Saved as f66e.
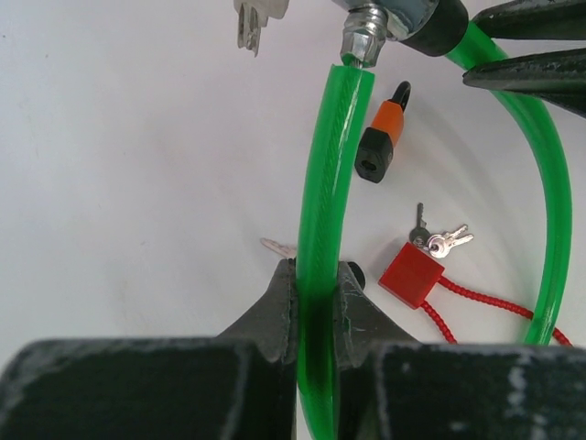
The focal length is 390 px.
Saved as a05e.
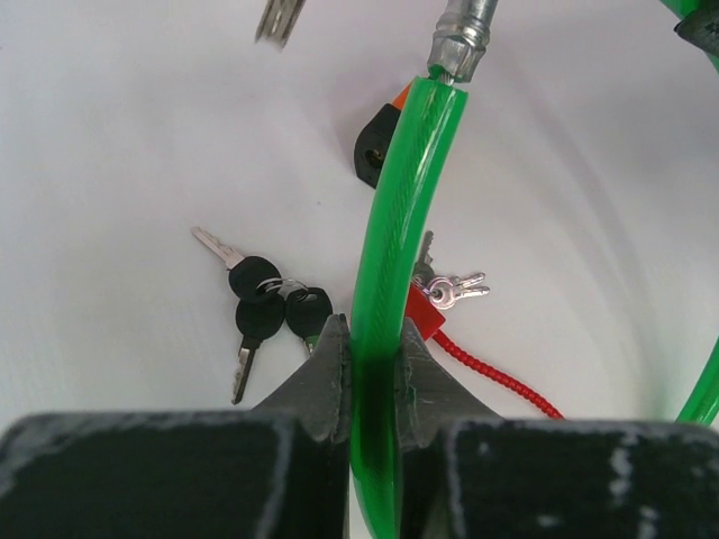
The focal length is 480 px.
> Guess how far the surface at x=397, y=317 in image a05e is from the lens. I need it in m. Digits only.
0.107
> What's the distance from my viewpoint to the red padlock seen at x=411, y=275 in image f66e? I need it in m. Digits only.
0.250
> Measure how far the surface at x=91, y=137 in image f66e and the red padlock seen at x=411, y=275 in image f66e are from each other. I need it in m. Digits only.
0.297
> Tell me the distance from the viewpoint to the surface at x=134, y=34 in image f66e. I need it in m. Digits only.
0.383
